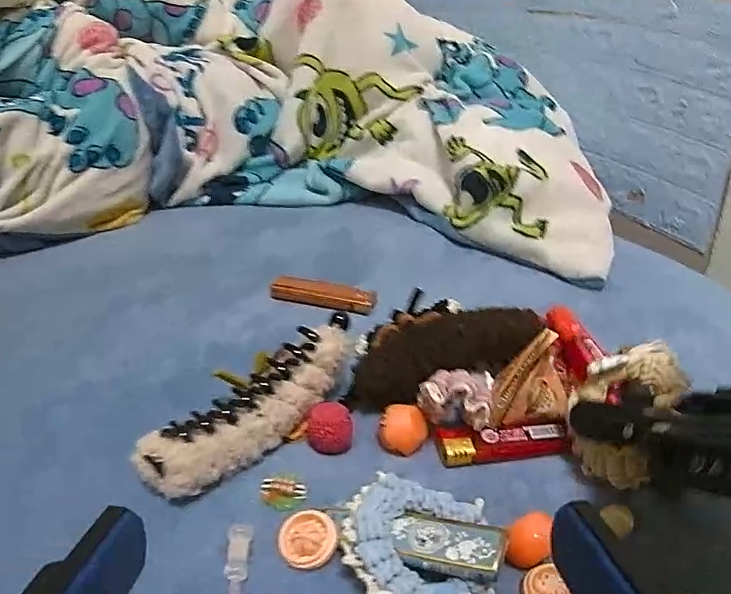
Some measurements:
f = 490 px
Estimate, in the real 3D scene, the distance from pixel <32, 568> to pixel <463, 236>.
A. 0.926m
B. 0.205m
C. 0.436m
C.
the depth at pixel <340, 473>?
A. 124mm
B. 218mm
B.
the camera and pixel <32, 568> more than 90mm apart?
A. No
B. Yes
B.
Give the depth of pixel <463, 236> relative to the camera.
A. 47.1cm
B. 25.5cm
A.
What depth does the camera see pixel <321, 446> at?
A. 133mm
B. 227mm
B.
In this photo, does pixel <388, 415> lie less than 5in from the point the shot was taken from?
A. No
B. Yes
A.
